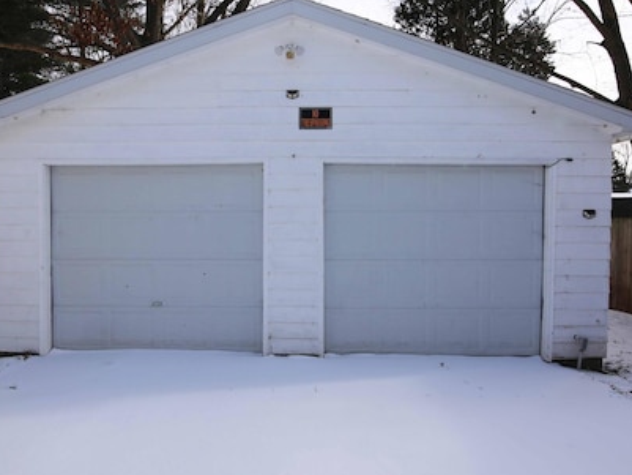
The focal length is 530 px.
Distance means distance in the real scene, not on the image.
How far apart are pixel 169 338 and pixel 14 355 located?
154 centimetres

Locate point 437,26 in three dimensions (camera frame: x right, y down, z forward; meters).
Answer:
(3.16, -5.56, 14.13)

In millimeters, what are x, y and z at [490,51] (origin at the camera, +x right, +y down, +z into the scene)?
(4219, -4523, 13138)

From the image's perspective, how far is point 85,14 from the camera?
11.4 meters

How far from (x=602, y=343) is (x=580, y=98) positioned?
7.75 ft

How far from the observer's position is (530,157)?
17.3ft

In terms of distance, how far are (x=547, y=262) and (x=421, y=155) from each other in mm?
1632

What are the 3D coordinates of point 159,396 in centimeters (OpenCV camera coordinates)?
(-123, 124, 413)

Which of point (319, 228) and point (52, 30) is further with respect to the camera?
point (52, 30)

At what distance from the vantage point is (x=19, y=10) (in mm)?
11700

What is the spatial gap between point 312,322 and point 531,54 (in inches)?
415

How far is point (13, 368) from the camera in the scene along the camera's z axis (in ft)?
15.8

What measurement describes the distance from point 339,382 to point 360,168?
81.9 inches

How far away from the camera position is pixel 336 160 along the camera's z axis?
17.1 ft

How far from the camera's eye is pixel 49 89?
16.1ft

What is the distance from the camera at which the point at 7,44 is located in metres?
10.7

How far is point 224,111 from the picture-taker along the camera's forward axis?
16.9ft

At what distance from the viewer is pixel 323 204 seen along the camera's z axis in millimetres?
5277

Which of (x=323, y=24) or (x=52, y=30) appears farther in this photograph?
(x=52, y=30)

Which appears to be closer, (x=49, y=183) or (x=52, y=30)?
(x=49, y=183)

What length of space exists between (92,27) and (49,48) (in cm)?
148
